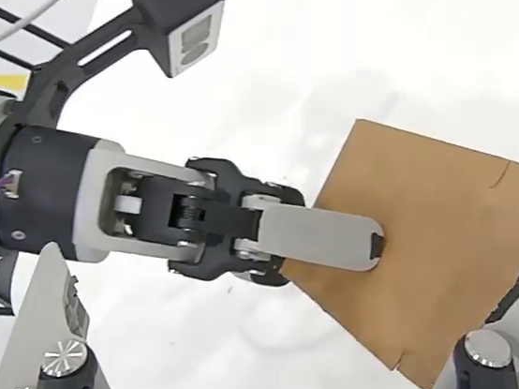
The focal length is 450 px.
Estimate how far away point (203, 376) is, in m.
0.34
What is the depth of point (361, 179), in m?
0.20
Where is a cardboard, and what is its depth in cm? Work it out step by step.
Pixel: (463, 216)
Opposite edges: (342, 325), (474, 151)
Size in the image = sqrt((474 - 342)^2 + (325 - 151)^2) = 218 px
Real size ≈ 8.7 cm
Depth = focal length * real size / size in the image = 450 * 8.7 / 218 = 18.0 cm
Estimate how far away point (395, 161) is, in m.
0.19
